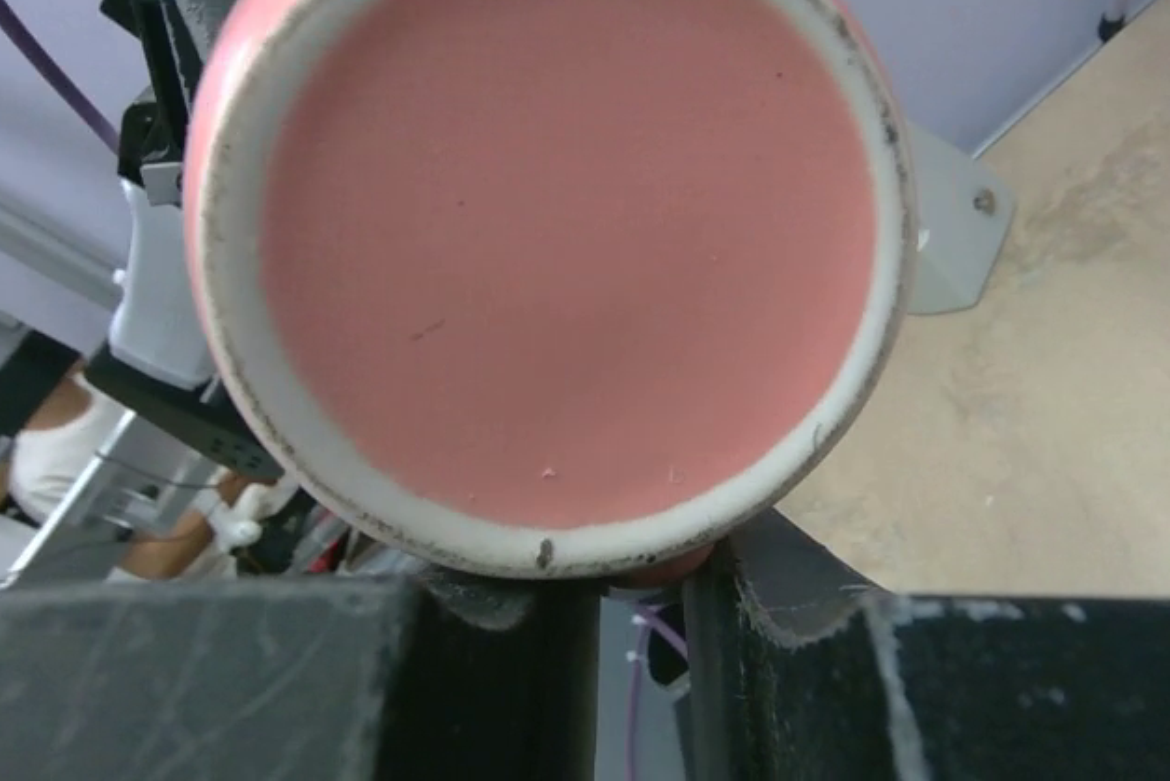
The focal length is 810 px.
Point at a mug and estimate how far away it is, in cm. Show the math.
Pixel: (548, 189)
Opposite edges: (187, 232), (913, 232)
Span in the image = 913 - 187 = 726 px
Physical span ≈ 6.1 cm
Distance = focal length · physical span / span in the image = 810 · 6.1 / 726 = 6.8 cm
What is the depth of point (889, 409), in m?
0.60
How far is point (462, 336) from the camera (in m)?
0.07
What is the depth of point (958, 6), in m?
0.67
